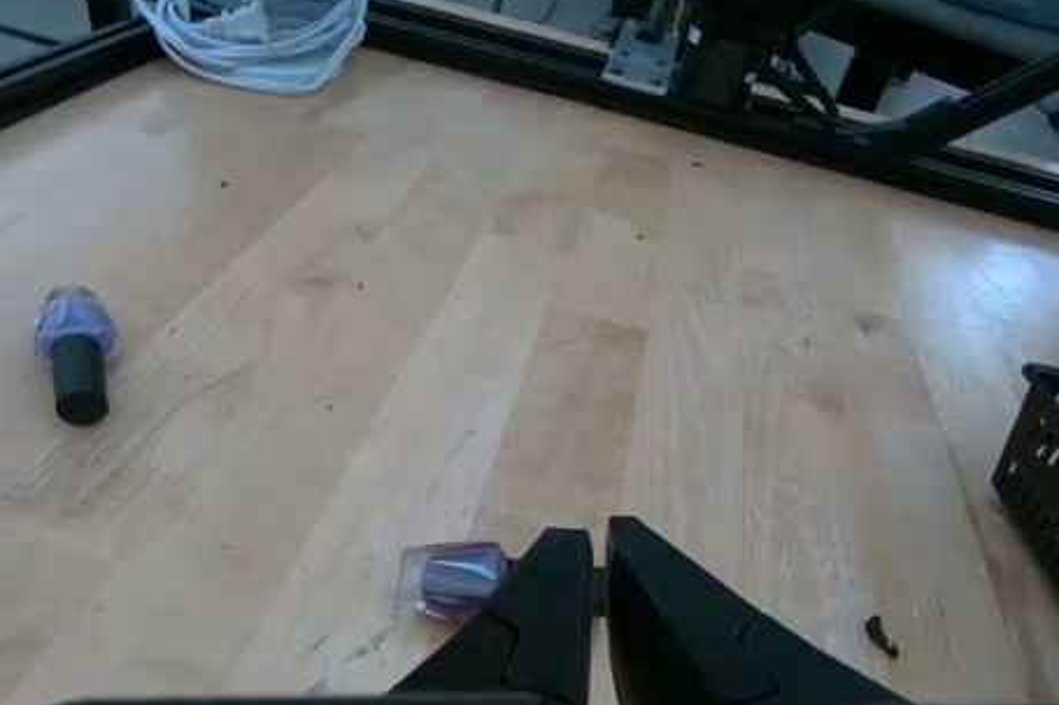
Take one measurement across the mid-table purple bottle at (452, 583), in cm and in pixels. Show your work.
True span ≈ 2.2 cm
Edge pixels: (452, 543), (452, 620)
Span in pixels = 620 - 543 = 77 px
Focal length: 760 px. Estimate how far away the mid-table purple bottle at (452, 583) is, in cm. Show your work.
Depth = focal length * true span / span in pixels = 760 * 2.2 / 77 = 21.7 cm
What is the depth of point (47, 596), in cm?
20.6
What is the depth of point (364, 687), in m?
0.204
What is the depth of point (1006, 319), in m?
0.438
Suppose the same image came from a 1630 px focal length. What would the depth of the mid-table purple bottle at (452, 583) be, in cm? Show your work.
Depth = focal length * true span / span in pixels = 1630 * 2.2 / 77 = 46.6 cm
